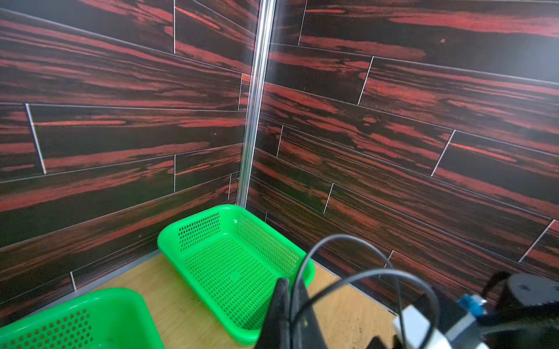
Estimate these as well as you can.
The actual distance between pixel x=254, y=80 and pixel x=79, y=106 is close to 43 cm.
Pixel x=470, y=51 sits 40 cm from the camera.
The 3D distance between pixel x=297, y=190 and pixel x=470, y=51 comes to 52 cm.
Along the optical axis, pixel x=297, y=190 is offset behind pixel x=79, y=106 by 35 cm.
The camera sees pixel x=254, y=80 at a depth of 64 cm.
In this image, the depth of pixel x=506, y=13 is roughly 36 cm.
